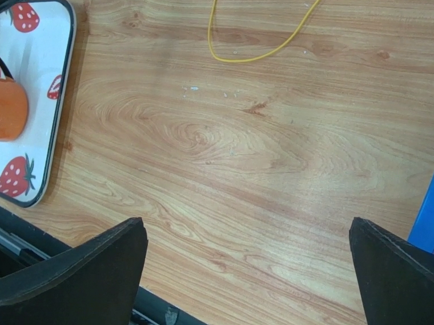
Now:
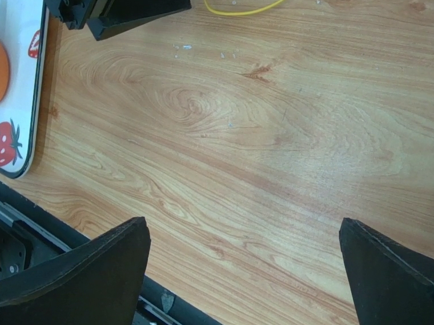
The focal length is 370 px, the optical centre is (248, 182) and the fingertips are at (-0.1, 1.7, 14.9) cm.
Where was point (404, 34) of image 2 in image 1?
[374, 76]
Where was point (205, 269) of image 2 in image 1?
[208, 282]
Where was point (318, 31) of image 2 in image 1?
[305, 74]
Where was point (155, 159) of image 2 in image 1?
[163, 185]
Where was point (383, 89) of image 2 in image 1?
[359, 119]
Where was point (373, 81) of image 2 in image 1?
[351, 114]
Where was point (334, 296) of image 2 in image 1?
[325, 299]
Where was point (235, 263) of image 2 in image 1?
[236, 275]
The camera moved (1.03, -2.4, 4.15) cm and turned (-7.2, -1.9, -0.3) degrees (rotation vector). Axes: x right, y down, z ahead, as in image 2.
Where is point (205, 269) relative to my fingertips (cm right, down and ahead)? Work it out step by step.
Same point in image 1: (208, 282)
Lens distortion: small
Without the rotation = (208, 282) rotated by (7.2, 1.9, 0.3) degrees = (221, 233)
Shift in y = 233 - 269 = -36 px
Pixels from centre = 233 - 182 = 51 px
Depth = (focal length × move down - pixels from centre × move ahead) / shift = (370 × (-2.4) - 51 × 4.15) / (-36) = (-888 - 211.65) / (-36) = -1099.65 / (-36) = 30.5 cm
Right of the camera = (x - centre x) × depth / focal length = (205 - 248) × 30.5 / 370 = -3.5 cm
Down from the camera = (y - centre y) × depth / focal length = (269 - 182) × 30.5 / 370 = 7.2 cm
Offset = (right, down, depth) - fingertips = (-3.5, 7.2, 30.5) - (-0.1, 1.7, 14.9) = (-3.4, 5.5, 15.6) cm
Between the fingers? no
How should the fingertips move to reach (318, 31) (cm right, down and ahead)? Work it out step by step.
Same point in image 1: (305, 74)
Lens distortion: small, but there's too little parallax to triangulate reliably
Depth ≈ 24.9 cm
Right of the camera ≈ 4.8 cm
Down from the camera ≈ -10.3 cm
Offset = (right, down, depth) - fingertips = (4.8, -10.3, 24.9) - (-0.1, 1.7, 14.9) = (4.9, -12.0, 10.0) cm
Between the fingers? no
